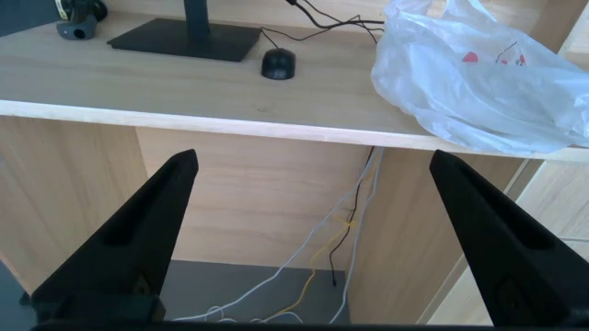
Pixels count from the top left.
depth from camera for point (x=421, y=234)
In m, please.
Measured from the camera, point (x=421, y=234) is 0.626 meters away.
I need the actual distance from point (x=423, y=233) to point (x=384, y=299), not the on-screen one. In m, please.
The distance separating point (x=423, y=233) and point (x=384, y=299) is roughly 0.277 meters.
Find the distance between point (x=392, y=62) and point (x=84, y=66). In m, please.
Measured in 3D, the distance from point (x=392, y=62) to point (x=84, y=66) is 0.427 meters.
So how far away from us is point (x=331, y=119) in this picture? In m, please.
From where the picture was taken, point (x=331, y=119) is about 0.366 meters away.
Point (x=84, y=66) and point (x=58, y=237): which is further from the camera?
Between point (x=84, y=66) and point (x=58, y=237), the one lying at greater depth is point (x=58, y=237).
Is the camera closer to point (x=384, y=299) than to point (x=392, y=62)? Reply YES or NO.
NO
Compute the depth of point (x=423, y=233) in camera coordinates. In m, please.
Point (x=423, y=233) is at a depth of 0.618 meters.
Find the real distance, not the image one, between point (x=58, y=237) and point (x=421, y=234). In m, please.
The distance from point (x=58, y=237) to point (x=421, y=234) is 0.748 meters.
